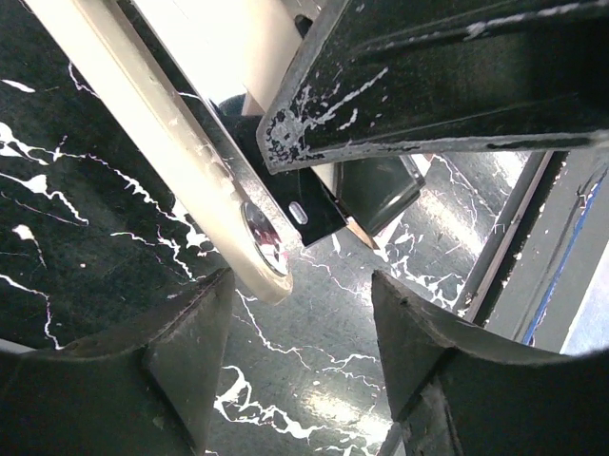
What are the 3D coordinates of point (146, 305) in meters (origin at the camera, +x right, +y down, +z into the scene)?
(-0.078, 0.036, 0.181)

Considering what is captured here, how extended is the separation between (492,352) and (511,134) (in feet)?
0.146

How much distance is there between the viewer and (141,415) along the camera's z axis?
69mm

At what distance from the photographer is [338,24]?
0.079 meters

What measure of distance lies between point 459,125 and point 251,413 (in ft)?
0.643

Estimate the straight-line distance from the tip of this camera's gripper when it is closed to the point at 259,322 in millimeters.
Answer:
74

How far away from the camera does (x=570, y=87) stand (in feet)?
0.238

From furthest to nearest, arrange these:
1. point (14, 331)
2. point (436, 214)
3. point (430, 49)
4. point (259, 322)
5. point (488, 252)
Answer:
1. point (488, 252)
2. point (436, 214)
3. point (259, 322)
4. point (14, 331)
5. point (430, 49)

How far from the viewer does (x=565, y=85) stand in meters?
0.073

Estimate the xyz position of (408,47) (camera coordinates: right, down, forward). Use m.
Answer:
(0.022, -0.039, 0.078)

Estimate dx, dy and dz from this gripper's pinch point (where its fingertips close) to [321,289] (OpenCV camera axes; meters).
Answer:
(0.011, 0.016, 0.079)

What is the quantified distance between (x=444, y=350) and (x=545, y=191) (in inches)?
12.76

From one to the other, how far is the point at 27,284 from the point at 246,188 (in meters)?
0.106

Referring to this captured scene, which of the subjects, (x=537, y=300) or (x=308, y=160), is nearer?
(x=308, y=160)

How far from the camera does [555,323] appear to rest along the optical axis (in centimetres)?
35.3

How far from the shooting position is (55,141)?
0.513ft

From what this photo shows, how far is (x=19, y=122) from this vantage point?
15.0 cm

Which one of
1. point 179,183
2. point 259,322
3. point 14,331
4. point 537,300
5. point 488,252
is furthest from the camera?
point 537,300

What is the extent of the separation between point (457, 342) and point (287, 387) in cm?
16.8

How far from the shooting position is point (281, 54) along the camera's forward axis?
9.3cm

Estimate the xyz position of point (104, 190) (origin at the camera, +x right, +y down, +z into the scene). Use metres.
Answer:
(-0.091, -0.019, 0.167)

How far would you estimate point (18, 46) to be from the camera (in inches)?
5.80

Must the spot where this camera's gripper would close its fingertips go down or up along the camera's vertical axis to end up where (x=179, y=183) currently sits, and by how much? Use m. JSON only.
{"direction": "up", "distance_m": 0.032}

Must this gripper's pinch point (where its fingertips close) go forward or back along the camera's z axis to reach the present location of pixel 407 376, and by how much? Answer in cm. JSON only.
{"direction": "back", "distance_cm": 4.8}

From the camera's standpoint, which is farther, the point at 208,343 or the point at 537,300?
the point at 537,300

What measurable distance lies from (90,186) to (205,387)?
108 millimetres
